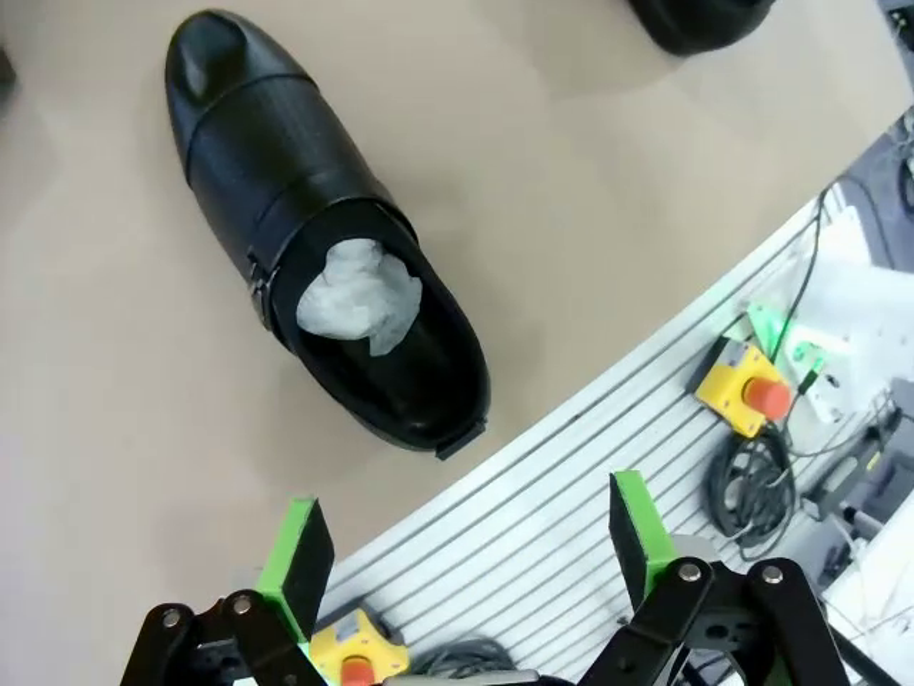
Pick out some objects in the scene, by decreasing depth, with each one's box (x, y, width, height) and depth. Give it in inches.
- coiled black cable: [704, 426, 93, 136]; 21.3 in
- coiled black cable: [408, 637, 109, 42]; 20.7 in
- crumpled white paper: [296, 239, 125, 118]; 8.9 in
- black leather shoe: [166, 10, 324, 449]; 8.2 in

